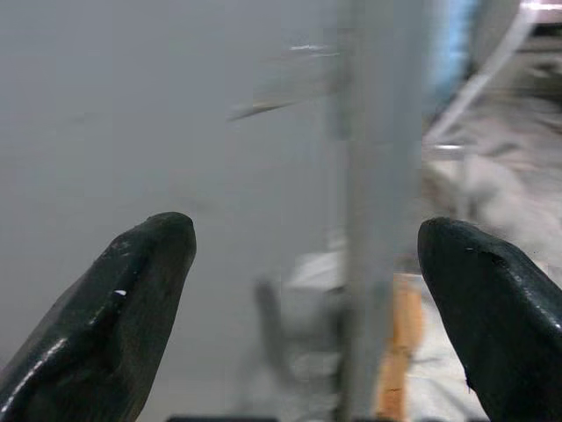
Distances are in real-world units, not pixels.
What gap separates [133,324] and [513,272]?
0.238ft

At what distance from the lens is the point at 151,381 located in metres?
0.08

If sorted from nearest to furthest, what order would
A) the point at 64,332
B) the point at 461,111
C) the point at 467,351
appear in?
1. the point at 64,332
2. the point at 467,351
3. the point at 461,111

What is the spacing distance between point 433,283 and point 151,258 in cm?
7.3

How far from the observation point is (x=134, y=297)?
6.6 cm

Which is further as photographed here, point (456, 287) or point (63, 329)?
point (456, 287)

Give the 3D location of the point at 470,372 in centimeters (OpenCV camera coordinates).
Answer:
(4.2, 3.6, 7.9)

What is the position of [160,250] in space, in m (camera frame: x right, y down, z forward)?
(-0.027, 0.009, 0.079)

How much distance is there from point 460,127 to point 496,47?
0.613 ft

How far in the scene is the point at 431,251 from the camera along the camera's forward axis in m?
0.10

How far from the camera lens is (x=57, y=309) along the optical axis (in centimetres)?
6.3

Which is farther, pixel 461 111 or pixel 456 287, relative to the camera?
pixel 461 111

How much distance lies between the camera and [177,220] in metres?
0.10

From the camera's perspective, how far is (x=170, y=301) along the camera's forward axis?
0.282 ft

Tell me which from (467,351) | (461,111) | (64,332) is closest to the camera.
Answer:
(64,332)

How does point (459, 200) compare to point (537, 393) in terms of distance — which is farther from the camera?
point (459, 200)

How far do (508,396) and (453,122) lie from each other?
876mm

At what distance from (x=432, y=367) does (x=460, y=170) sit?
483mm

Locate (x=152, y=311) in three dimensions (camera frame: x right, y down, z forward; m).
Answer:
(-0.027, 0.021, 0.074)

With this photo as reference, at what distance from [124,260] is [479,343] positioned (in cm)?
7.5

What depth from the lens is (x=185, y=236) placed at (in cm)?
9.6

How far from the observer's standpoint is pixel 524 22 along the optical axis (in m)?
0.76

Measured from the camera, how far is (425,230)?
10.3 cm
